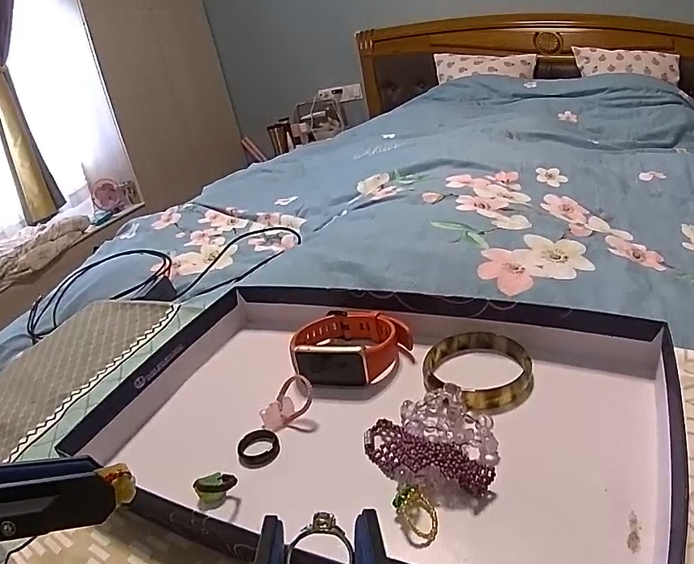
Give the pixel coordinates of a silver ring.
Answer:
[319, 550]

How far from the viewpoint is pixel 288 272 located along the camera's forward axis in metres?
0.59

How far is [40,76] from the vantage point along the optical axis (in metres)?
2.15

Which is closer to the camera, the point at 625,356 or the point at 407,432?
the point at 407,432

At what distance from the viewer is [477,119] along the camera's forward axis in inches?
55.91

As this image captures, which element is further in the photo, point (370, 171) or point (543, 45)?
point (543, 45)

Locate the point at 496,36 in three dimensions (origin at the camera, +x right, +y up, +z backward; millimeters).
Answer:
(653, 1127, -1947)

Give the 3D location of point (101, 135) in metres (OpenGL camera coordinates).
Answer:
(-1.258, 0.852, -2.347)

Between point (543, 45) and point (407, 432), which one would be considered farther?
point (543, 45)

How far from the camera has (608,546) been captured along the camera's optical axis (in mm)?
157

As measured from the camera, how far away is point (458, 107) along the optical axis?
1754 mm

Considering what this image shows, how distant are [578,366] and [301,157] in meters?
1.27

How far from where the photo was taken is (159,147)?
8.195ft

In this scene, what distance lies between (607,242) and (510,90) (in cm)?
139.1

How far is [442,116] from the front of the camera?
166.3 centimetres

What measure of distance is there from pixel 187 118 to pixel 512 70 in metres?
1.74

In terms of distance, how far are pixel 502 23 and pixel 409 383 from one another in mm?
2175

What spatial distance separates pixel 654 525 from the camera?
15.9 centimetres
